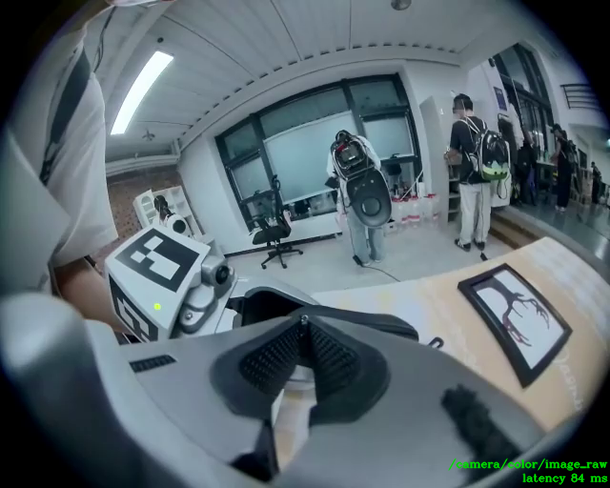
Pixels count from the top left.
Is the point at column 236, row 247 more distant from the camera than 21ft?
no
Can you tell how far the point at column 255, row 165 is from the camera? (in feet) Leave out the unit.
7.9
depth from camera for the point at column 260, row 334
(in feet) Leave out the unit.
0.2
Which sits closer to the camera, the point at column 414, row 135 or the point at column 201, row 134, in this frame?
point at column 414, row 135
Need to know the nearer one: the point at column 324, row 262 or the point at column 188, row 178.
point at column 324, row 262
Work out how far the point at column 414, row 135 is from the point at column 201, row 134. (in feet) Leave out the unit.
12.4
